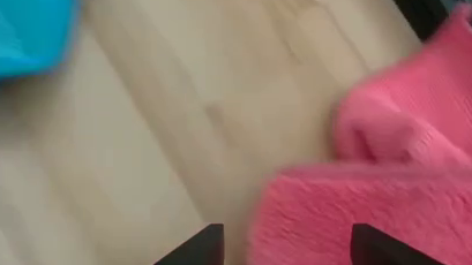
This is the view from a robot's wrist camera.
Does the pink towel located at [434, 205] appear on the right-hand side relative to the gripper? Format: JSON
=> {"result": true}
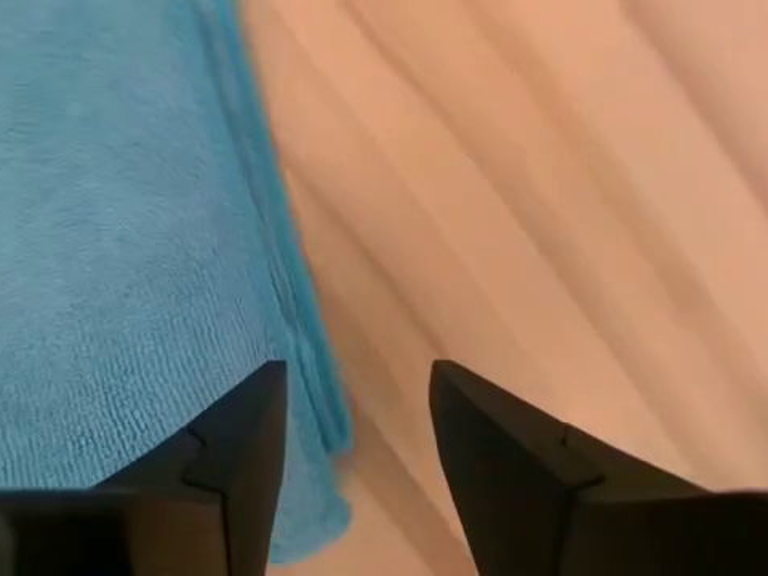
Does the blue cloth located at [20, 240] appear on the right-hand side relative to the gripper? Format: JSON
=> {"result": false}
